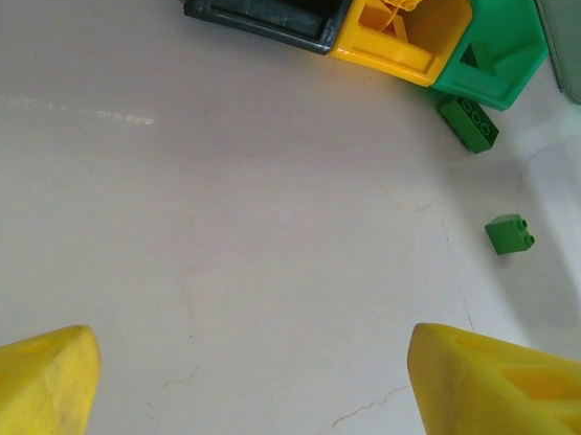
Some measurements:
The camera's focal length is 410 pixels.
Question: To pick up the green lego @ (x=508, y=232), how wide is it across? No need to be exact.
Answer: Approx. 3cm.

Question: How far from the camera would you say the green lego @ (x=508, y=232) is? No need to be exact.
Answer: Approx. 39cm.

Question: So how far away from us is the yellow plastic bin in this picture? No need to be exact.
Answer: Approx. 35cm.

